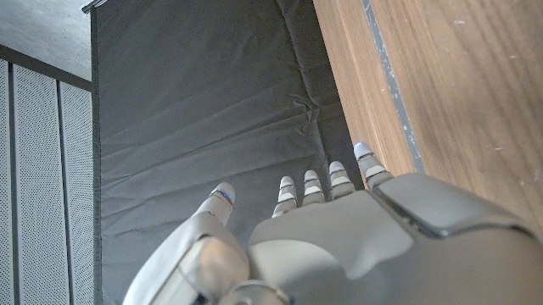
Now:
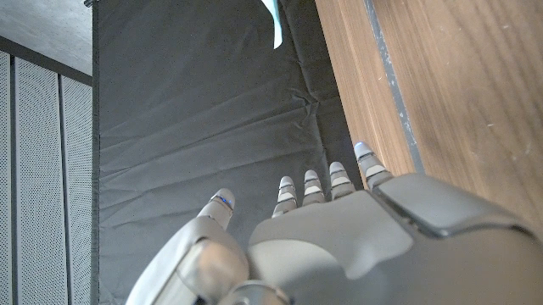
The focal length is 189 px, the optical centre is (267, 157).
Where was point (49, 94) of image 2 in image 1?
[48, 101]
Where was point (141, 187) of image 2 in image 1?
[143, 195]
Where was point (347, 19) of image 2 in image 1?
[348, 29]
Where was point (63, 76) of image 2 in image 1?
[61, 82]
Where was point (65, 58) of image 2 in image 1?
[64, 64]
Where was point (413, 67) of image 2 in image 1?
[417, 83]
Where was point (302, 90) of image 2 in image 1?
[303, 96]
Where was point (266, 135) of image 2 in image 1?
[268, 141]
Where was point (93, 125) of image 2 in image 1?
[94, 133]
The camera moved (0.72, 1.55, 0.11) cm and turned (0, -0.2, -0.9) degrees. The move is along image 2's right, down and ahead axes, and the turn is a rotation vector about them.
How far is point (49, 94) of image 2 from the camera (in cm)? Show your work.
Match in image 1: (48, 101)
Lens distortion: small
Without the rotation = (48, 101) rotated by (0, 0.2, 0.9) degrees = (50, 98)
Shift in y = 98 - 94 = 4 px, too small to triangulate
Depth ≈ 111.4 cm
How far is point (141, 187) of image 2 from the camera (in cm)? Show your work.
Match in image 1: (143, 195)
Lens distortion: small
Without the rotation = (143, 195) rotated by (0, 0.2, 0.9) degrees = (143, 193)
Shift in y = 193 - 187 = 6 px, too small to triangulate
Depth ≈ 60.3 cm
